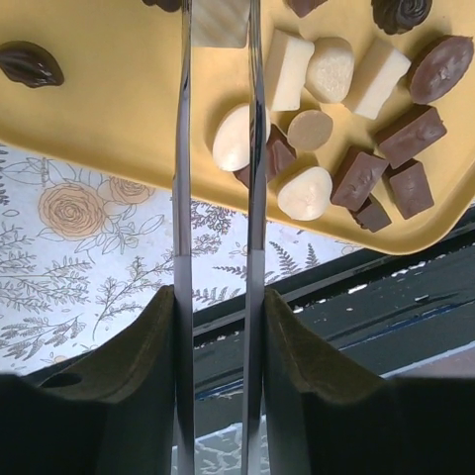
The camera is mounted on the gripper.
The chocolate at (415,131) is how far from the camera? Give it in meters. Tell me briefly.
Measured from the camera, the chocolate at (415,131) is 0.238 m away.
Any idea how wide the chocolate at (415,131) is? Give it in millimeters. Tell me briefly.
Measured across, the chocolate at (415,131) comes to 23 mm.
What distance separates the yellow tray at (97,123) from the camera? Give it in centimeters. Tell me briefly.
The yellow tray at (97,123) is at a depth of 22.7 cm.
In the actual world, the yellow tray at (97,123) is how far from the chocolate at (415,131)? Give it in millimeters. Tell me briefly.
Going straight from the yellow tray at (97,123) to the chocolate at (415,131) covers 175 mm.
